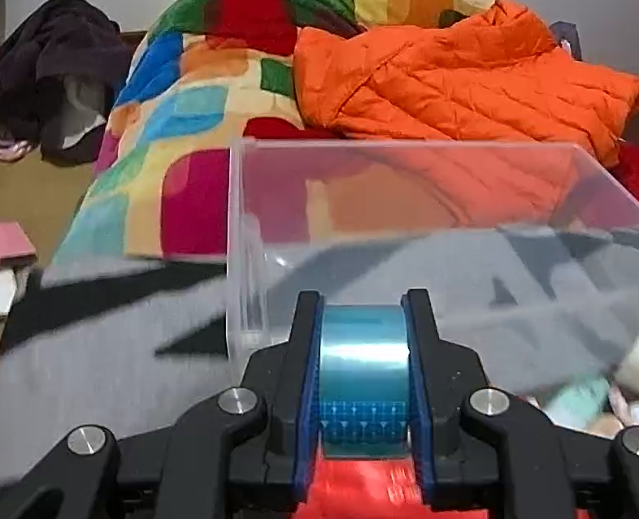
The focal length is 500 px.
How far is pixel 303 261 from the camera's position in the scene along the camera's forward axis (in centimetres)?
33.6

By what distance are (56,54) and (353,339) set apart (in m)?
0.91

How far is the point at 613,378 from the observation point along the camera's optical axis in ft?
0.86

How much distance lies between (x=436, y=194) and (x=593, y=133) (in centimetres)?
34.0

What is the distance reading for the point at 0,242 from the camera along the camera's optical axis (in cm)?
62.0

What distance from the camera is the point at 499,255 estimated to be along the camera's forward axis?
1.145 ft

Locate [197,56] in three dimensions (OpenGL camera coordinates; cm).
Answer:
(-19.9, 31.4, -72.7)

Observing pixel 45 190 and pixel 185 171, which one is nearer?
pixel 185 171

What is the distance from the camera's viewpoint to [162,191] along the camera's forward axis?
49.3cm

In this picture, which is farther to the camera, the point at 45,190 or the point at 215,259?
the point at 45,190

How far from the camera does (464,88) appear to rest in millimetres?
591

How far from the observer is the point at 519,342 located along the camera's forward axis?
0.22m

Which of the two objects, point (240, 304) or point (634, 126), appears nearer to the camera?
point (240, 304)

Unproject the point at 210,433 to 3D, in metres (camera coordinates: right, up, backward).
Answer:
(-0.018, -0.028, -0.076)

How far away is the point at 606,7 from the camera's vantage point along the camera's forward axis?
1.68m

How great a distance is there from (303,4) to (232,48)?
6.51 inches
